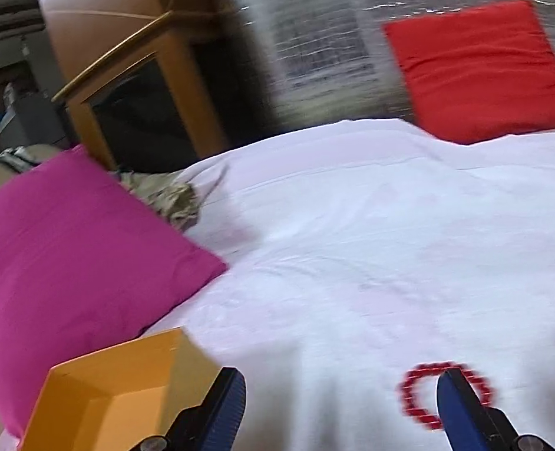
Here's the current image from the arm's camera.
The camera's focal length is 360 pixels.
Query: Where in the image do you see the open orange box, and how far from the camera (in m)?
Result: x=103, y=406, 0.316 m
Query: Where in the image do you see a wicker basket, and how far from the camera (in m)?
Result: Wicker basket not visible.
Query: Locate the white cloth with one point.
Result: x=397, y=259
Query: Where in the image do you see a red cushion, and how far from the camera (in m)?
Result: x=481, y=65, 0.664 m
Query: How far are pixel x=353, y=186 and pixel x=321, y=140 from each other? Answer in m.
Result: Roughly 0.141 m.
